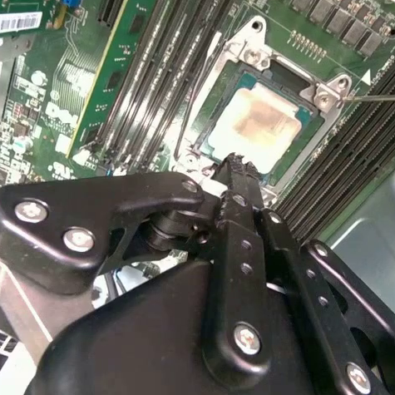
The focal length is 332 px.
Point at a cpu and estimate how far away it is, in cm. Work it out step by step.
Pixel: (258, 125)
Edges: (223, 111), (285, 150)
Size in the image = sqrt((285 - 223)^2 + (150 - 111)^2) = 73 px
True size: about 4.3 cm
Distance from the camera = focal length * true size / size in the image = 332 * 4.3 / 73 = 19.6 cm
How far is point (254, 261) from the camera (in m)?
0.087
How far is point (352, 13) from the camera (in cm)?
16.1
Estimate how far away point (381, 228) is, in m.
0.197
